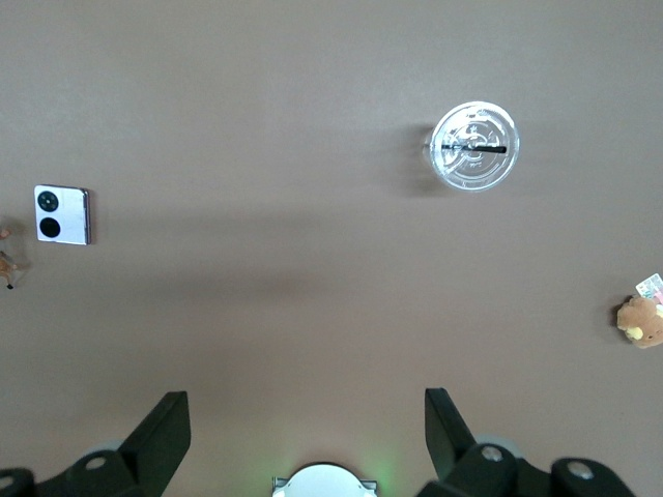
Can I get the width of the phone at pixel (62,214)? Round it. 0.08 m
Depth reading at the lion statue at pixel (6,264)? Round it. 0.62 m
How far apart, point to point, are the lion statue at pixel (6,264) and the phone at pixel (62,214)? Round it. 0.13 m
